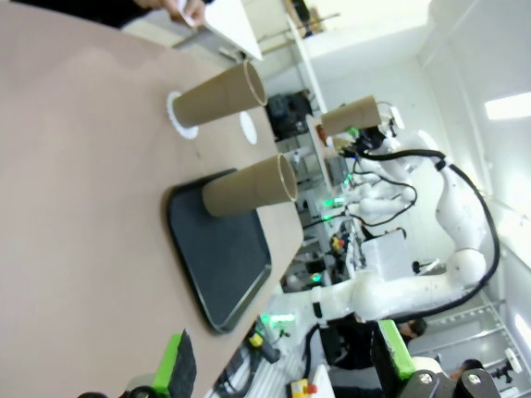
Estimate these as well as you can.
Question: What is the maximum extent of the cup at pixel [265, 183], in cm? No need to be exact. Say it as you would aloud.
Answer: Seventeen centimetres

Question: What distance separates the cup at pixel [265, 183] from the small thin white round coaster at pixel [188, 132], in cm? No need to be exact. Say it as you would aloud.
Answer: Nineteen centimetres

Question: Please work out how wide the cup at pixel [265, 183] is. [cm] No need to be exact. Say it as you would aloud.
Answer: Seven centimetres

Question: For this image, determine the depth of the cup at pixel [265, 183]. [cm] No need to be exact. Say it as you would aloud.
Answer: Fifty-six centimetres

